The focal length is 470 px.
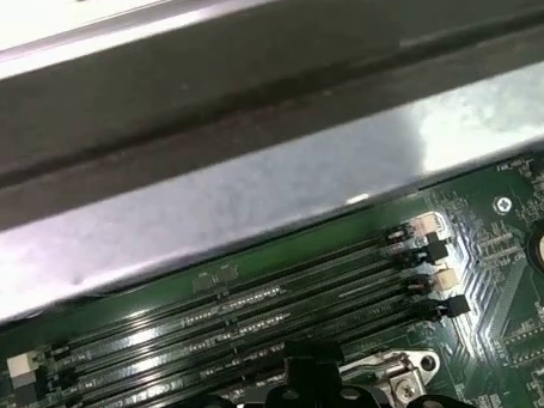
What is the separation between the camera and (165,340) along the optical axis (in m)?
0.182

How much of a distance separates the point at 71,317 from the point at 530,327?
17.8cm

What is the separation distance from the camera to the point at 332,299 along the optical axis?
18.4cm

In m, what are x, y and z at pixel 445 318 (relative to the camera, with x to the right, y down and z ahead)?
(0.068, 0.045, 0.185)

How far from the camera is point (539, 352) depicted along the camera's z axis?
0.184 meters

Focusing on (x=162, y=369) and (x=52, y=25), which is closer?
(x=162, y=369)

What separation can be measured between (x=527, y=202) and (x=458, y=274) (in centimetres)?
4.3

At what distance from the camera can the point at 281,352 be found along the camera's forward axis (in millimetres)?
179

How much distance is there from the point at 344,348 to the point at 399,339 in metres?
0.022

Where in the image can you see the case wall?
(260, 175)

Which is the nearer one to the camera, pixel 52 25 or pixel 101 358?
pixel 101 358

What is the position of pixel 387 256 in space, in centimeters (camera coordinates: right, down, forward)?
(4.6, 2.1, 18.6)

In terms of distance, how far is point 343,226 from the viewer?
0.188 metres

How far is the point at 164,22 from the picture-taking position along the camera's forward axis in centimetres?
22.3

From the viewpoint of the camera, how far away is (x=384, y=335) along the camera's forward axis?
0.601ft

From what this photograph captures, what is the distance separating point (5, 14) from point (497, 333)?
25.8 centimetres

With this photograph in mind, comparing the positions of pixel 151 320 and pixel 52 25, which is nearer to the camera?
pixel 151 320

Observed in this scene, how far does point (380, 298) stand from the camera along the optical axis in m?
0.184
